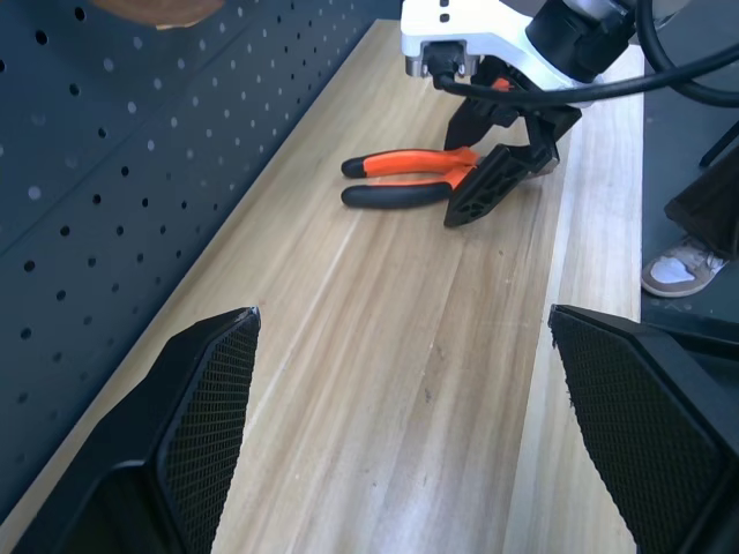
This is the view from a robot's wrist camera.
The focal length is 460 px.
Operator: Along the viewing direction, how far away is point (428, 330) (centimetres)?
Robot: 27.3 centimetres
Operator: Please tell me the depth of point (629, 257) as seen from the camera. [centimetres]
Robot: 29.2 centimetres
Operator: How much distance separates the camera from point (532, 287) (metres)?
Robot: 0.285 metres
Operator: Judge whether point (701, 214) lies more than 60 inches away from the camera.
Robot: no
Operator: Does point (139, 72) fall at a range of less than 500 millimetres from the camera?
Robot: yes
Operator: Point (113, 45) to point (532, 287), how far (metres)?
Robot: 0.267 metres
